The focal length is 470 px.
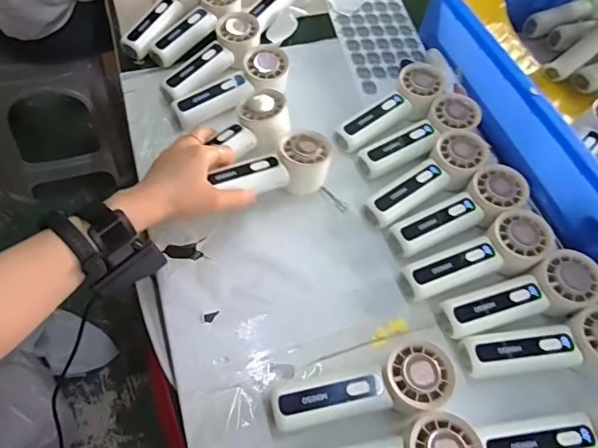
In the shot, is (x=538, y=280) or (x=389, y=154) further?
(x=389, y=154)

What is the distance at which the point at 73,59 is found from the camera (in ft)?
3.284

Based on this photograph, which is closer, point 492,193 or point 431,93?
point 492,193

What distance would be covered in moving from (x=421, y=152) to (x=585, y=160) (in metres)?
0.167

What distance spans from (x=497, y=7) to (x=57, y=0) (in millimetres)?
758

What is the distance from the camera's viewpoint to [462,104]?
0.590 metres

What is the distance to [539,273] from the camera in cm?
49.8

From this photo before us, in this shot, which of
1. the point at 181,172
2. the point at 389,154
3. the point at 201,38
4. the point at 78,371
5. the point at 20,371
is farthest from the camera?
the point at 78,371

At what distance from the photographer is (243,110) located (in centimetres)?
52.8

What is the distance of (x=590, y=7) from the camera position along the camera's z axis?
31.17 inches

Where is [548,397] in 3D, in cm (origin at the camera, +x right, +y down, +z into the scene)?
(23.0, 16.0, 47.0)

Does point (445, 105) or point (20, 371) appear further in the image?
point (20, 371)

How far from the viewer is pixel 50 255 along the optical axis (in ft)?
1.217

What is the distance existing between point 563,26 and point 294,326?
2.204ft

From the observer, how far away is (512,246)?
505mm

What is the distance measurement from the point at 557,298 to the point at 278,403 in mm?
292

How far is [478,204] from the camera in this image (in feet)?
1.758

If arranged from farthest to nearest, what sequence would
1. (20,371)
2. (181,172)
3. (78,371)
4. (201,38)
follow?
1. (78,371)
2. (20,371)
3. (201,38)
4. (181,172)

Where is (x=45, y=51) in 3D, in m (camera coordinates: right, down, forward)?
(-0.559, -0.382, 0.958)

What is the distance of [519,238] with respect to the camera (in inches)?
19.87

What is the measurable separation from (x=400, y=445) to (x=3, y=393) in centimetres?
82.9

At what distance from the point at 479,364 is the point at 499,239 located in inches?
5.16

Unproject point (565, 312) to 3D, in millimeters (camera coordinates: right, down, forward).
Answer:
(259, 85, 491)
